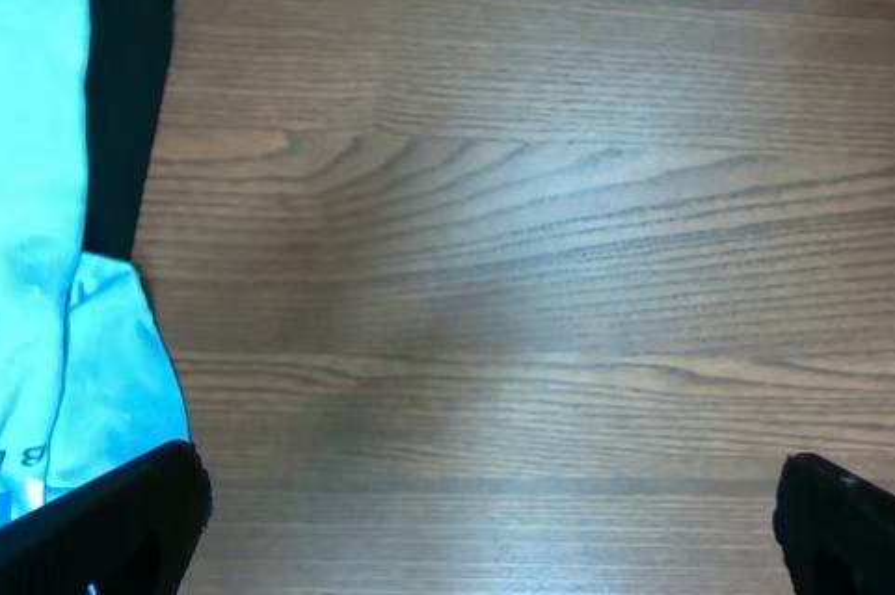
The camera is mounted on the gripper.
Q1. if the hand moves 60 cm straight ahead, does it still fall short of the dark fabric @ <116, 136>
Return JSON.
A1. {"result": false}

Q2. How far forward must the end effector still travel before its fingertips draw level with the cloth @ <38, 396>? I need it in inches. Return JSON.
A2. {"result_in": 6.6}

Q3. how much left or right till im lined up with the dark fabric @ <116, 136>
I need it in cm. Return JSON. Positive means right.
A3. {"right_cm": -19.5}

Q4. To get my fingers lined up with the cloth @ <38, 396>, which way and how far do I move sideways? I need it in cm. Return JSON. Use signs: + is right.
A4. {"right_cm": -22.8}

